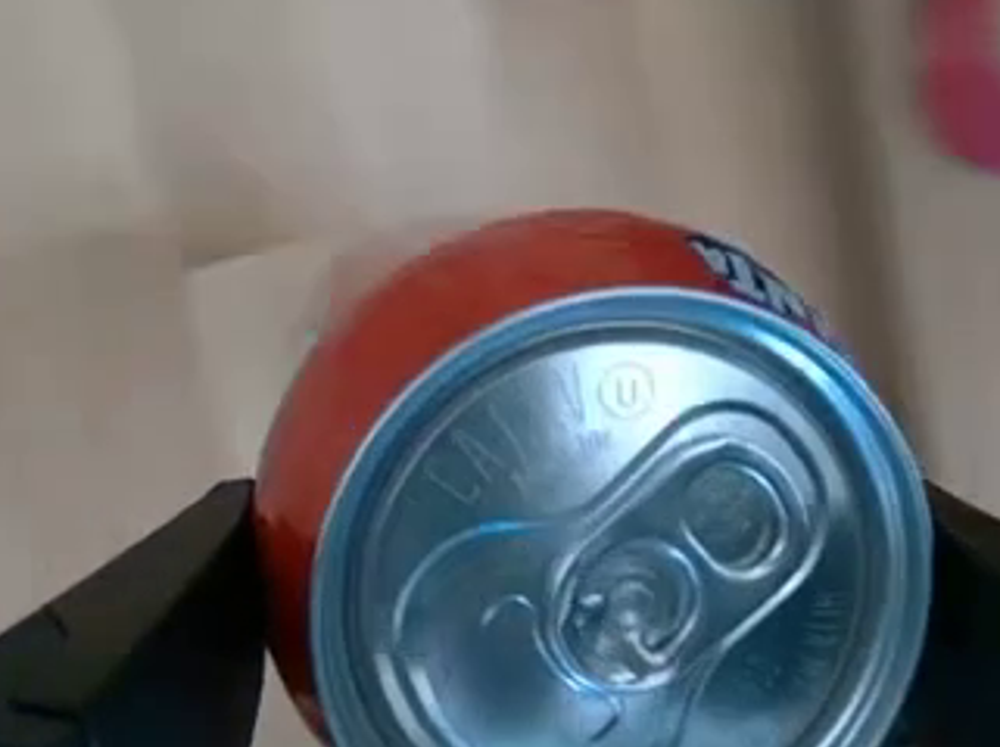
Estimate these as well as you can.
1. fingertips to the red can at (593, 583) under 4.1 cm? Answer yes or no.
yes
